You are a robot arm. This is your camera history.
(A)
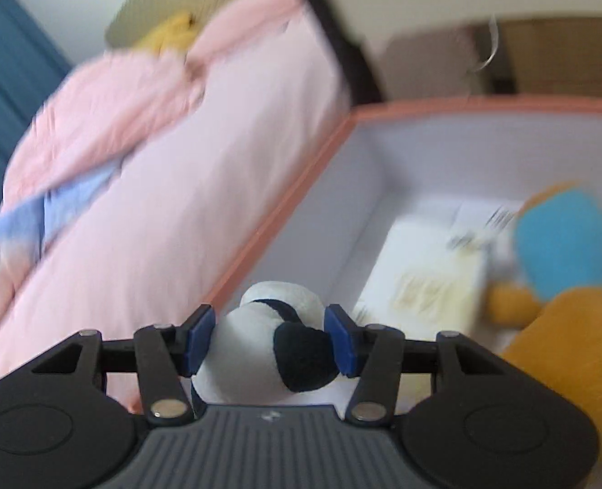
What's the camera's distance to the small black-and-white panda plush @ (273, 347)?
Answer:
approximately 120 mm
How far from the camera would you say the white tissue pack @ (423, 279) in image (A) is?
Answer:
approximately 234 mm
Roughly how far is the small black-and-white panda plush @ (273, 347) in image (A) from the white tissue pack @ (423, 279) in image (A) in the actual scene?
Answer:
approximately 151 mm
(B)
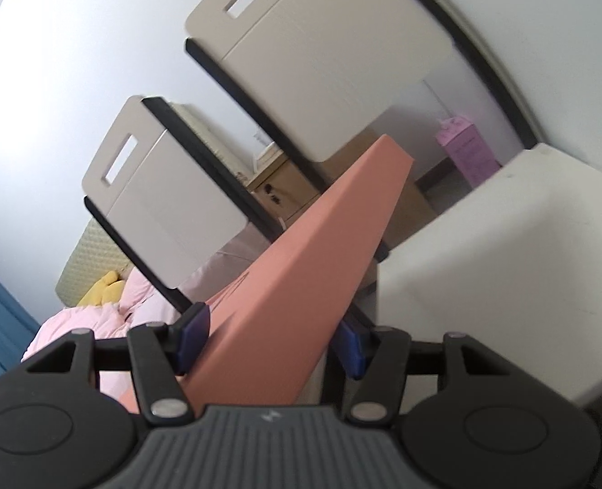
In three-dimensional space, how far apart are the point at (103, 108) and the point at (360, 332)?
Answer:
approximately 1774 mm
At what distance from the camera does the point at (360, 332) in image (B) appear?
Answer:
approximately 103 mm
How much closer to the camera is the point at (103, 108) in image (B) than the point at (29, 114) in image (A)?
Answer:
518 mm
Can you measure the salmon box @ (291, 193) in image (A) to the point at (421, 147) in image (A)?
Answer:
approximately 138 mm
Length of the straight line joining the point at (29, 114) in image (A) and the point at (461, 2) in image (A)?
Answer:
approximately 2972 mm
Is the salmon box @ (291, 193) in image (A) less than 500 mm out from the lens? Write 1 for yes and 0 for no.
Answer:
1
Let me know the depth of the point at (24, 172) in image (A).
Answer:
approximately 785 mm
